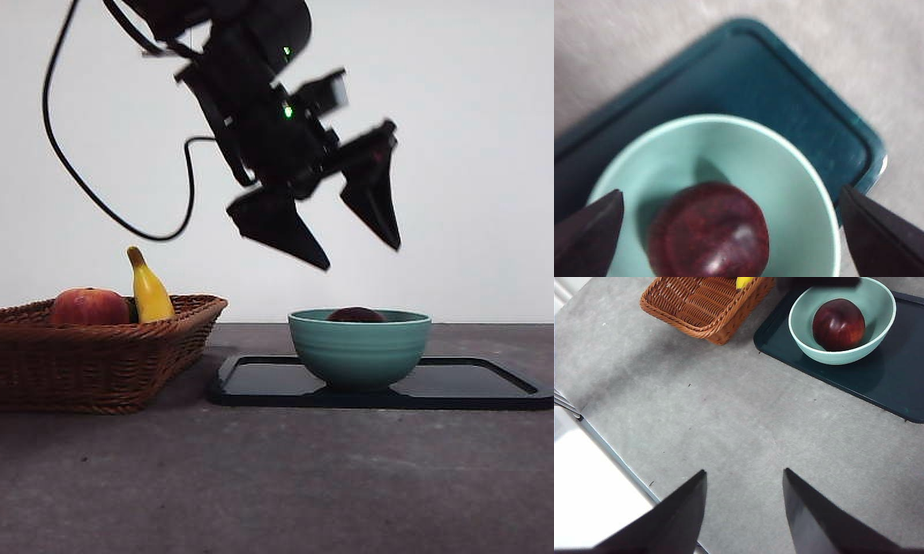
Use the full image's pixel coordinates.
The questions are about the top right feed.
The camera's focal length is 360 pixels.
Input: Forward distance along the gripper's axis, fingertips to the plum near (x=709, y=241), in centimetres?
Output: 3.1
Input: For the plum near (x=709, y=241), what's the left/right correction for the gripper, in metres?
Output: left 0.012
